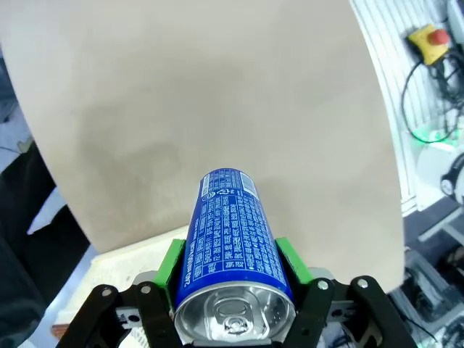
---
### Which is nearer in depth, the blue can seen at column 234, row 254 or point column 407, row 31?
The blue can seen at column 234, row 254, it seems.

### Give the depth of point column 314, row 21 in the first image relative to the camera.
Roughly 339 mm.

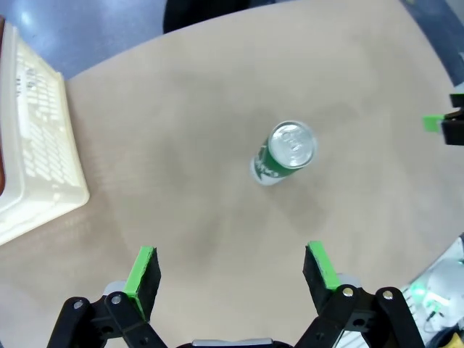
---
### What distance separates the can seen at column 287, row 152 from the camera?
Looks like 267 mm.

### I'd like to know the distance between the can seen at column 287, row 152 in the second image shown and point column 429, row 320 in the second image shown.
My estimate is 652 mm.

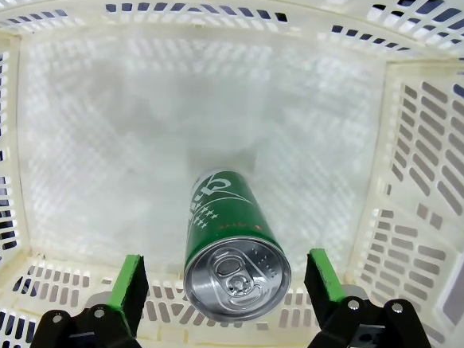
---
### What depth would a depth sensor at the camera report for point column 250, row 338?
207 mm, roughly.

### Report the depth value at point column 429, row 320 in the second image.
473 mm, roughly.

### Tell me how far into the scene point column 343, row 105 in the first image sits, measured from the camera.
385 mm, roughly.

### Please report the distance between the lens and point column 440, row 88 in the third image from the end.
Roughly 490 mm.

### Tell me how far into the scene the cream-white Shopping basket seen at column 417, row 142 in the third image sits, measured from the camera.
Approximately 196 mm.

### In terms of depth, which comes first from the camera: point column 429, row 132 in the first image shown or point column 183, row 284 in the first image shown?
It looks like point column 183, row 284 in the first image shown is nearer.

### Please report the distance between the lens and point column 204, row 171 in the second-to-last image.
391 mm, roughly.

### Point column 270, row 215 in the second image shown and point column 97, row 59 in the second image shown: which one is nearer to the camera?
point column 270, row 215 in the second image shown

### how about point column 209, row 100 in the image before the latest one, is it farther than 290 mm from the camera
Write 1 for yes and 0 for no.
1

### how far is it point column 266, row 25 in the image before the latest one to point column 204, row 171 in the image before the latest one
Close to 297 mm.

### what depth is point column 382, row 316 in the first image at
Point column 382, row 316 in the first image sits about 75 mm away.

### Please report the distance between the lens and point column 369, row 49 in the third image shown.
That's 208 mm.

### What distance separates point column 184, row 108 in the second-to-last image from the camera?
It's 400 mm away.

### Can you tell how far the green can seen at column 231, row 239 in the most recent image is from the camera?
Estimated at 128 mm.

